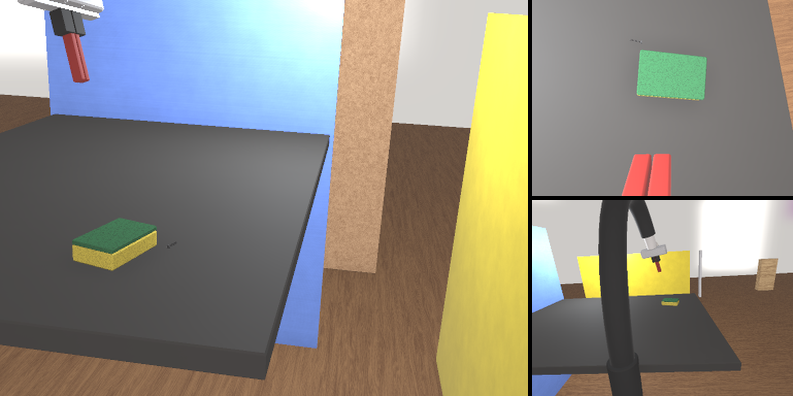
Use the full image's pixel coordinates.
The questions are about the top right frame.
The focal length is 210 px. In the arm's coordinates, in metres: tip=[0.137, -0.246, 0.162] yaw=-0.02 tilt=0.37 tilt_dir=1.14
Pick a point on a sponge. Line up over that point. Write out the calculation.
Sponge: pixel (671, 75)
Where the gripper would land: (644, 123)
Gap right in the picture ≈ 0.037 m
Gap up in the picture ≈ 0.068 m
Picture right, in the arm's axes = (cos(yaw), sin(yaw)) = (cos(-0.02), sin(-0.02)) = (1.000, -0.020)
Picture up, in the arm's axes = (-sin(yaw), cos(yaw)) = (0.020, 1.000)
Move = gap right × picture right + gap up × picture up = 0.037 × (1.000, -0.020) + 0.068 × (0.020, 1.000) = (0.038, 0.067) m
New position = tip + move = (0.137, -0.246) + (0.038, 0.067) = (0.175, -0.179) m
Distance to move = √(0.038² + 0.067²) = 0.077 m
Lined up to begin with (within 0.02 m)? 0.077 ≥ 0.02, so no
